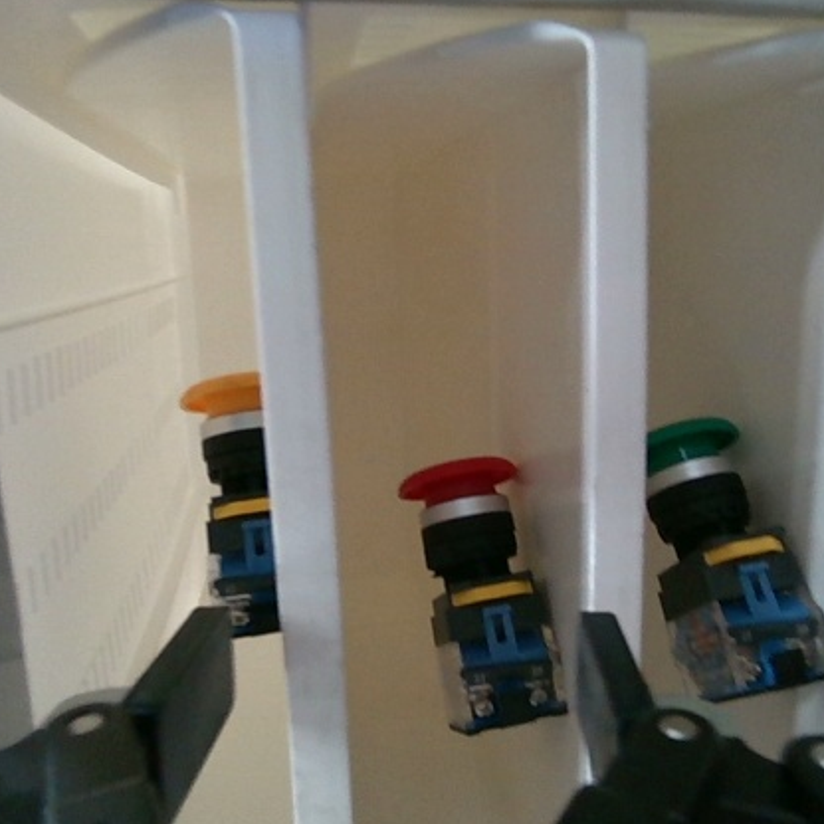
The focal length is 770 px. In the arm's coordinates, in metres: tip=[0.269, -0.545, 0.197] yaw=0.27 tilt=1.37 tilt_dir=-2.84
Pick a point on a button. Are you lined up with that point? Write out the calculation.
Button: at (232, 510)
Spot straight below the gripper: (401, 667)
Gap right in the picture ≈ -0.065 m
Gap up in the picture ≈ 0.019 m
Picture right, in the arm's axes = (cos(yaw), sin(yaw)) = (cos(0.27), sin(0.27)) = (0.964, 0.267)
Picture up, in the arm's axes = (-sin(yaw), cos(yaw)) = (-0.267, 0.964)
Move = gap right × picture right + gap up × picture up = -0.065 × (0.964, 0.267) + 0.019 × (-0.267, 0.964) = (-0.068, 0.001) m
Goal = tip + move = (0.269, -0.545) + (-0.068, 0.001) = (0.201, -0.544) m
Distance to move = √((-0.068)² + 0.001²) = 0.068 m
Lined up (within 0.02 m)? 0.068 ≥ 0.02, so no
